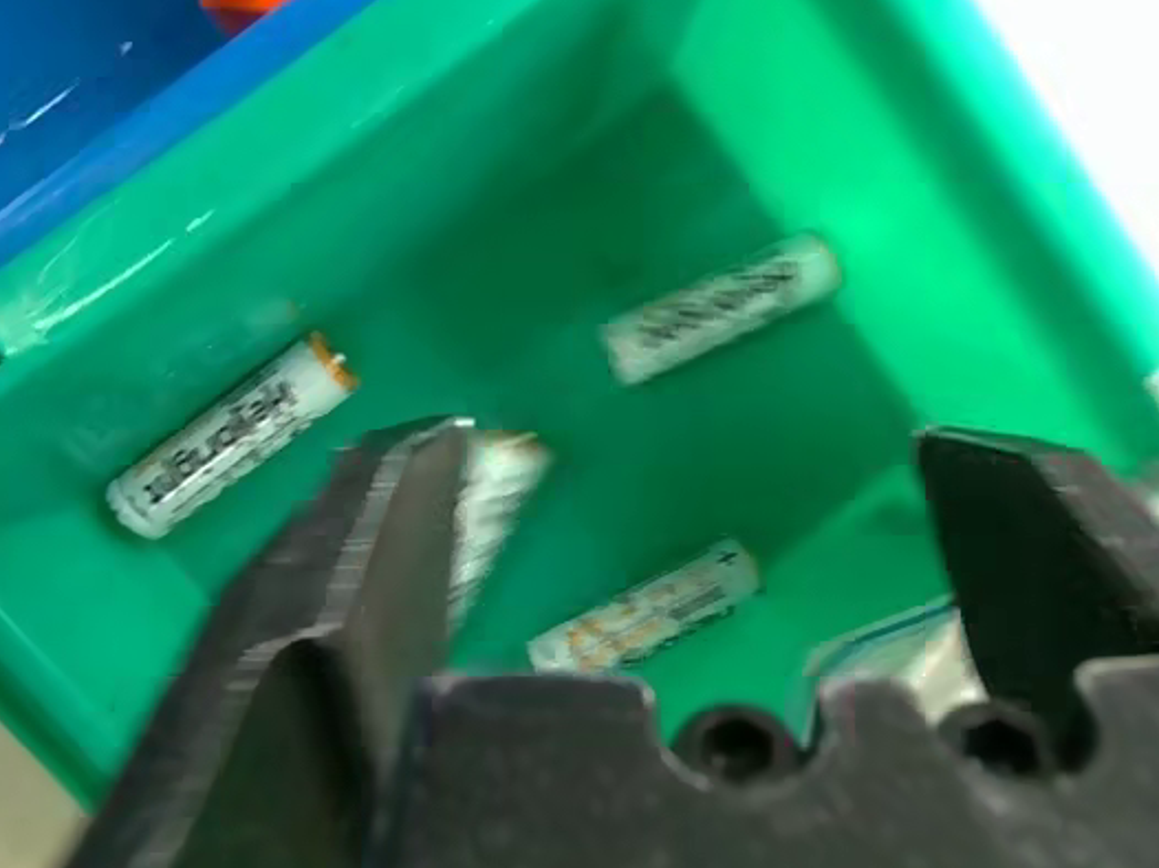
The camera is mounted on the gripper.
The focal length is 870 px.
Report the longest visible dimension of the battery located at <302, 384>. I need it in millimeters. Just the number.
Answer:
53
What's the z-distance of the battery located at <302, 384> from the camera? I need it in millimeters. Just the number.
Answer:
171
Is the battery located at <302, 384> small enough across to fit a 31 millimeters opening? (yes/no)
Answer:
yes
